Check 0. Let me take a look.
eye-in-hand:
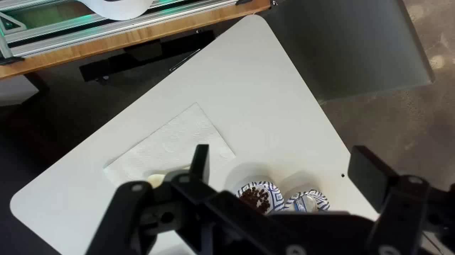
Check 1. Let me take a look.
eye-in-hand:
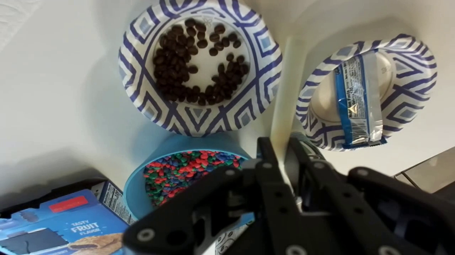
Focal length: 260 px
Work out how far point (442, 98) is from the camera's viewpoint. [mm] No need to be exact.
347
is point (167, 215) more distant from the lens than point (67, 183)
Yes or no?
no
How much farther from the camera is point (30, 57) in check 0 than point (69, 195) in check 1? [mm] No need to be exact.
171
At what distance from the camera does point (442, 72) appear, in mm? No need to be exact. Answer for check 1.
319
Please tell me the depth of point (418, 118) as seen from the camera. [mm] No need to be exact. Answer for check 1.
366
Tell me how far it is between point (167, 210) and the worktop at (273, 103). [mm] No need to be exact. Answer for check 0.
612
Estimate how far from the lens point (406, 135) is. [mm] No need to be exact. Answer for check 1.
387
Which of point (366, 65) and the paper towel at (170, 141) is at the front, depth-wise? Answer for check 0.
paper towel at (170, 141)
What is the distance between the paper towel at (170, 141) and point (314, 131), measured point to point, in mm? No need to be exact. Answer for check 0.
400
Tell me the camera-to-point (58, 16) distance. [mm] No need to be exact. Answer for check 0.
497
